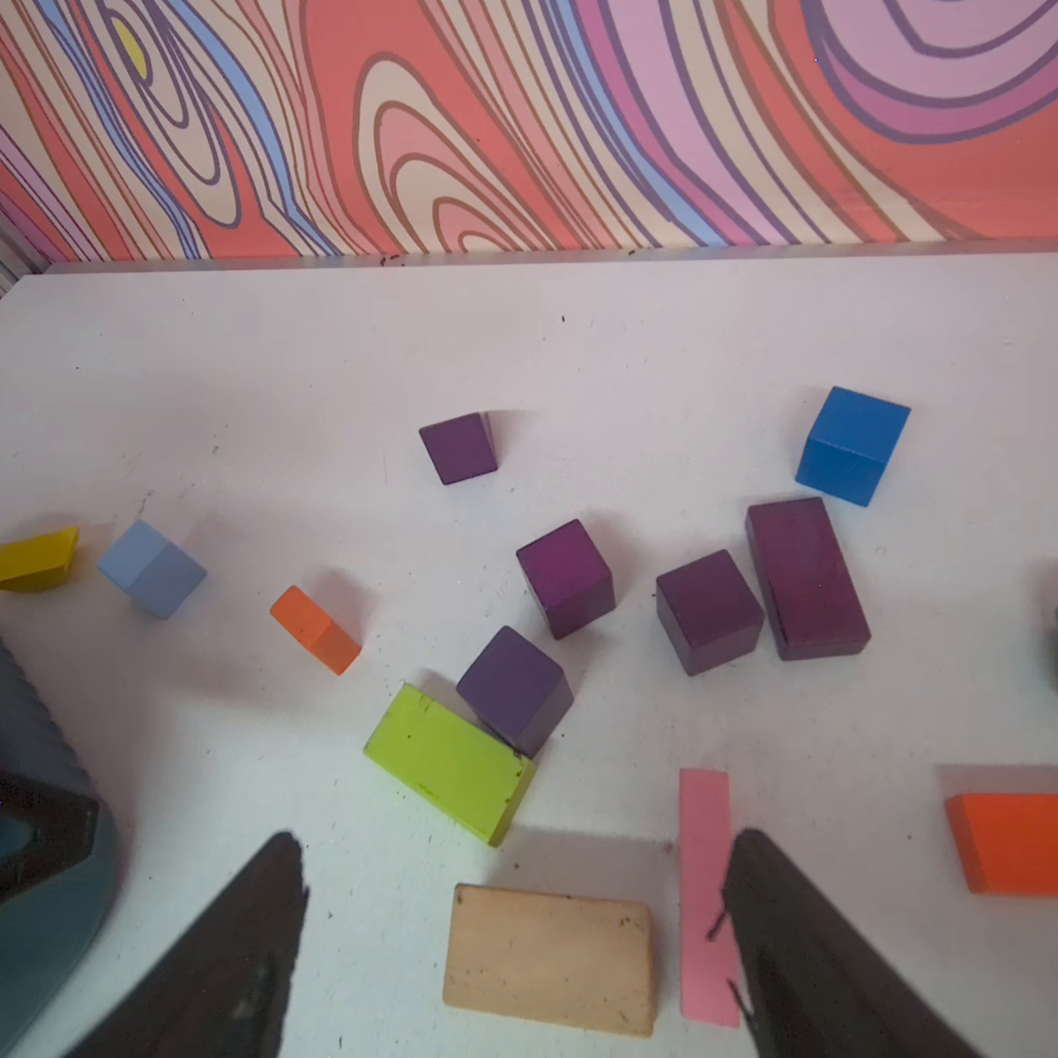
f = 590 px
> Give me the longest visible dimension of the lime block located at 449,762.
6.3 cm.
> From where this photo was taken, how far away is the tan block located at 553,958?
17.3 cm.
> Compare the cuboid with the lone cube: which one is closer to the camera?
The cuboid.
